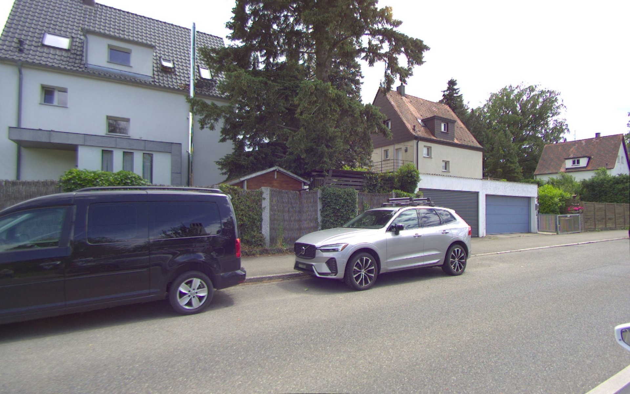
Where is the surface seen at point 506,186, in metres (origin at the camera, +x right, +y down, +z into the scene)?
(10.97, -0.70, 18.78)

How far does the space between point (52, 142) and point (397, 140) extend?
72.2ft

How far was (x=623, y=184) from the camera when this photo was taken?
32.8m

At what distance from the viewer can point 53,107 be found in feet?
44.7

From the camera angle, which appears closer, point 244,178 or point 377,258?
point 377,258

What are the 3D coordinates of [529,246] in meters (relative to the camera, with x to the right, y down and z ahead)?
(8.57, 1.84, 13.08)

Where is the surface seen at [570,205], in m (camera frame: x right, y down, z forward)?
(16.97, 0.39, 21.71)

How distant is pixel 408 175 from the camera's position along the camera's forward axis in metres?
14.4

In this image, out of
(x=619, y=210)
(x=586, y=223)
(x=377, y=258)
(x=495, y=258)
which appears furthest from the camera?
(x=619, y=210)

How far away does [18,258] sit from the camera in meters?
3.79

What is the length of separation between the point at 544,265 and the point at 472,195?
8.99 meters

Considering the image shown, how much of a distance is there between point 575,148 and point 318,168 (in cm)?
5303

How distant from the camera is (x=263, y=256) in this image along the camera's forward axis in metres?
9.33

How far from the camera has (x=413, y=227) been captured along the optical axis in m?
7.23

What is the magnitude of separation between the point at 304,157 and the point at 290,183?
7.26ft

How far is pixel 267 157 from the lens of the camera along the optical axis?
16.8 m

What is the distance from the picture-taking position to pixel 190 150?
16.4 meters

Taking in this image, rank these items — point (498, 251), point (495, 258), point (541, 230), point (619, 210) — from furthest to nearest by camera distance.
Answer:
point (619, 210) > point (541, 230) > point (498, 251) > point (495, 258)

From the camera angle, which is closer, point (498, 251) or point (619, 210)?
point (498, 251)

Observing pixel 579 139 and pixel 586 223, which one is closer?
pixel 586 223

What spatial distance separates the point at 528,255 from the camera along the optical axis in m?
10.6

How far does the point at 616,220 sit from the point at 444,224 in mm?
26953

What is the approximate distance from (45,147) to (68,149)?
0.77m
